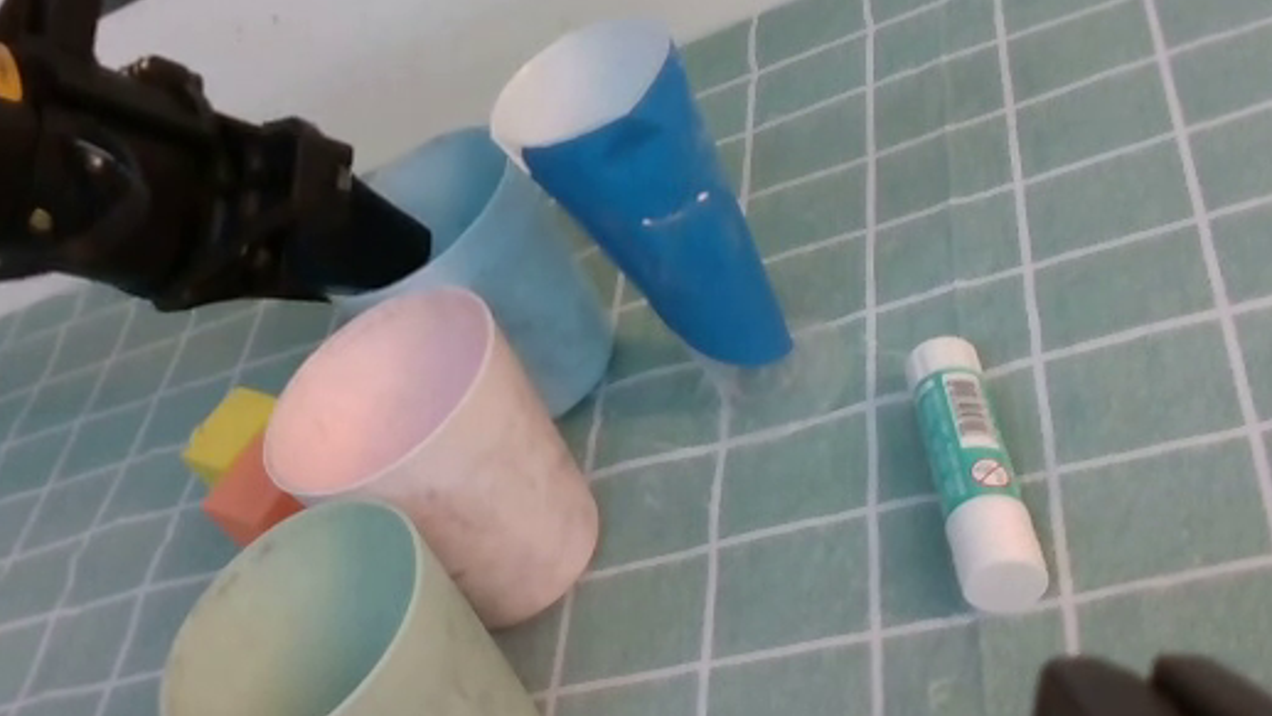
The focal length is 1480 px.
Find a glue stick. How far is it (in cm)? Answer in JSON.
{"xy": [1000, 562], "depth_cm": 36.1}
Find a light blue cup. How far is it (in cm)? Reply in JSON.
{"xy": [503, 249], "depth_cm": 45.7}
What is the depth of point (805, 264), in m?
0.499
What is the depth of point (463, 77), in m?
0.670
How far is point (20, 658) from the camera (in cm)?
58.0
